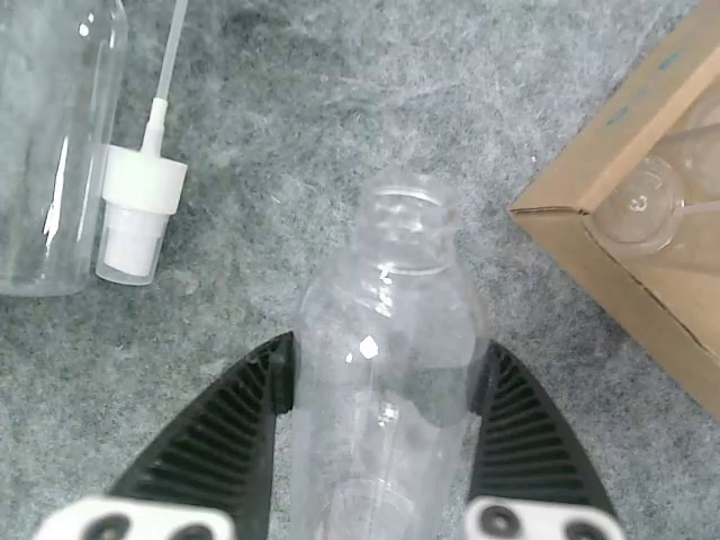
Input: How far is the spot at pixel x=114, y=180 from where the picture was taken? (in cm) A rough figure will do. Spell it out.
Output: fifteen centimetres
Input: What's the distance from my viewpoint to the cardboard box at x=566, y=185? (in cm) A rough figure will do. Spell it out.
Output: fifteen centimetres
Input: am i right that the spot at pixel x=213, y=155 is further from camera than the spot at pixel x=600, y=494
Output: yes
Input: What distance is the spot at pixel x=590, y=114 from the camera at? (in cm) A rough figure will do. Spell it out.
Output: eighteen centimetres
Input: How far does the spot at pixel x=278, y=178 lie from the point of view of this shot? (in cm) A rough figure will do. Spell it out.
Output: seventeen centimetres
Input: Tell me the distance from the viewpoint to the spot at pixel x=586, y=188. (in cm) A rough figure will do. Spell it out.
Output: thirteen centimetres
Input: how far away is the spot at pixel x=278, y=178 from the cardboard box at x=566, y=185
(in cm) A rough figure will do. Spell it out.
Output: nine centimetres
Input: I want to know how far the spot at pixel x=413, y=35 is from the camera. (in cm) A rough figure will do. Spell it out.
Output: seventeen centimetres
